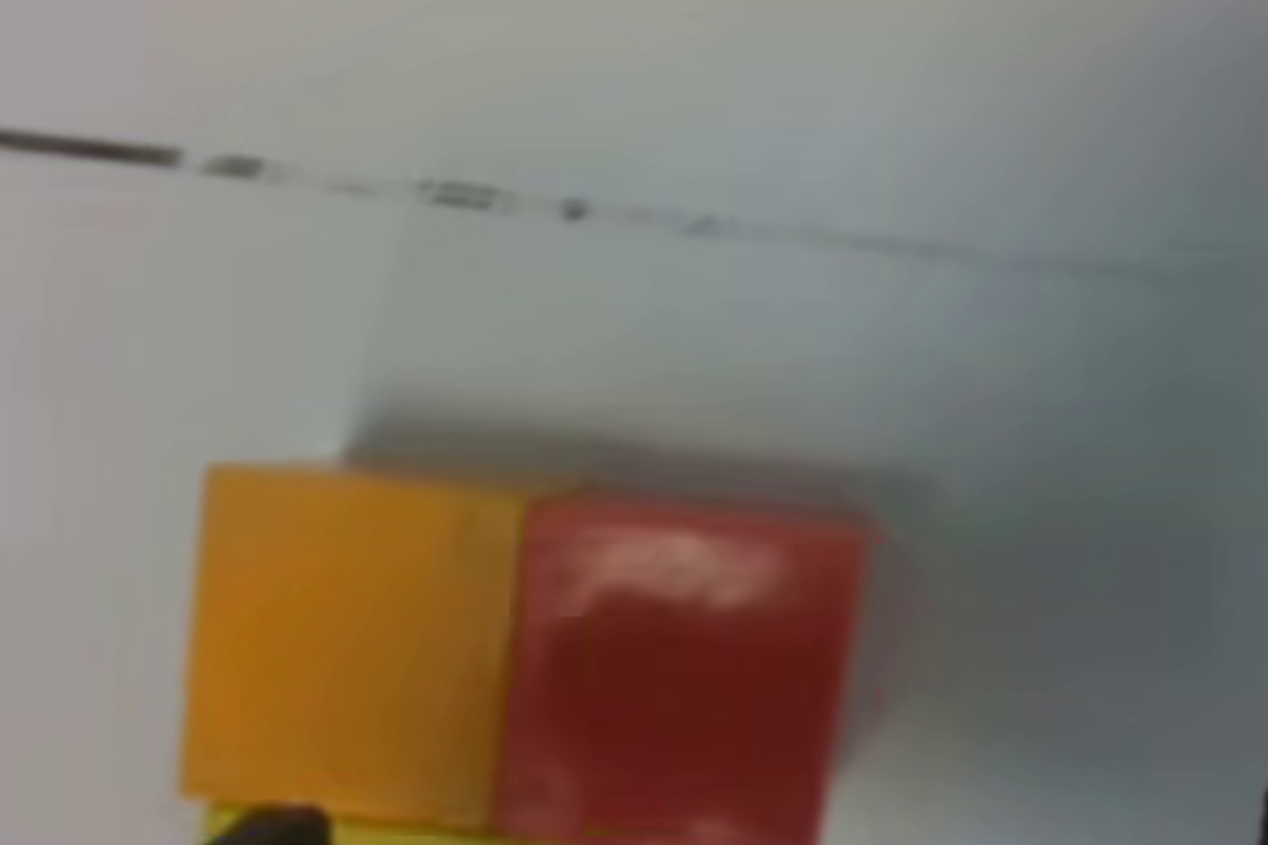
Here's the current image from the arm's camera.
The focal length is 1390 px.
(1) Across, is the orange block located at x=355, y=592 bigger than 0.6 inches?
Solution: Yes
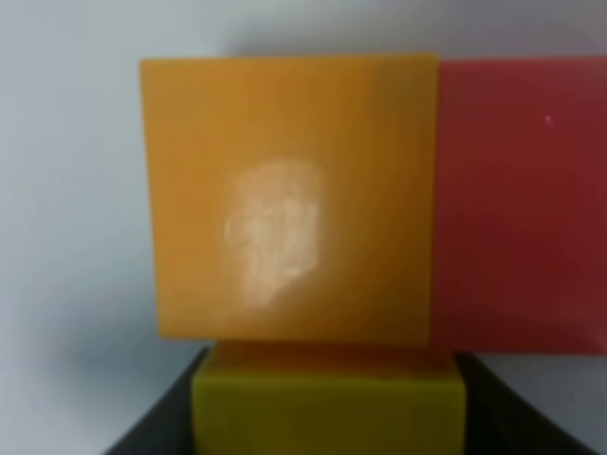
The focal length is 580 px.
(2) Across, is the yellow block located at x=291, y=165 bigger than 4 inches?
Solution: No
